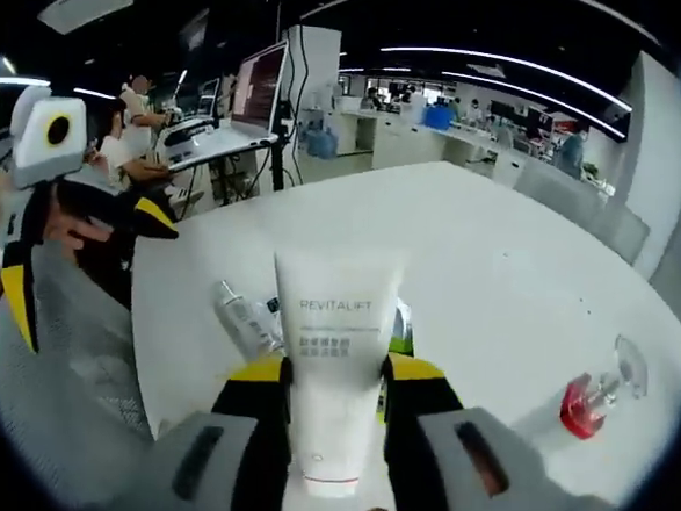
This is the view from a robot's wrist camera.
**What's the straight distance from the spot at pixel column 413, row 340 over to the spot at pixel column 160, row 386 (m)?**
About 0.29 m apart.

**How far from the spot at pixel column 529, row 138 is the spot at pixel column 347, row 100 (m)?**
The distance is about 2.87 m.

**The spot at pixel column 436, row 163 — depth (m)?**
Looks like 0.94 m.

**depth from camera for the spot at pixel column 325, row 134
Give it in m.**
It's about 3.21 m away.

